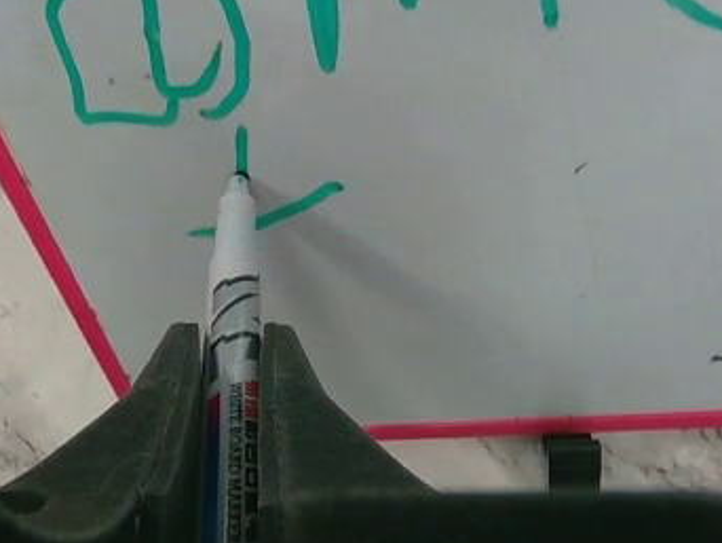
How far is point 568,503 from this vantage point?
0.039 m

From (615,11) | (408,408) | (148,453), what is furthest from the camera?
(408,408)

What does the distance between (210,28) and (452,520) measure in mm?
142

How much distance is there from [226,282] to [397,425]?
10.6 cm

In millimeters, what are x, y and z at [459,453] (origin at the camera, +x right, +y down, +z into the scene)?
(29, 55, 258)

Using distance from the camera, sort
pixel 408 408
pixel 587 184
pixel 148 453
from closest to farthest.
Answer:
pixel 148 453 < pixel 587 184 < pixel 408 408

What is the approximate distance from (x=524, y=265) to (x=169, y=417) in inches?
4.60

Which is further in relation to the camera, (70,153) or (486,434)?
(486,434)

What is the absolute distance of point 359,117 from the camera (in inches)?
6.84

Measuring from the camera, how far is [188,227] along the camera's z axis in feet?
0.644

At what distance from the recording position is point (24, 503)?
0.070 m

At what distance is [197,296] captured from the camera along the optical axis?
212mm

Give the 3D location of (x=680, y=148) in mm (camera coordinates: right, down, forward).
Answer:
(64, -25, 174)

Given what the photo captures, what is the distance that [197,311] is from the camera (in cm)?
21.5

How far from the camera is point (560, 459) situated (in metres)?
0.229

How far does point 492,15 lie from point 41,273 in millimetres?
200

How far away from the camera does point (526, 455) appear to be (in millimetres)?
254

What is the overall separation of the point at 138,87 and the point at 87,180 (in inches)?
1.18

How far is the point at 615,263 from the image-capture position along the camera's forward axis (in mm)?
195

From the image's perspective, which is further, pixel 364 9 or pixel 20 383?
pixel 20 383

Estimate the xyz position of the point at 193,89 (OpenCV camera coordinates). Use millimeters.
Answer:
(-36, -38, 171)

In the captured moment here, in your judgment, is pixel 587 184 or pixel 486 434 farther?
pixel 486 434
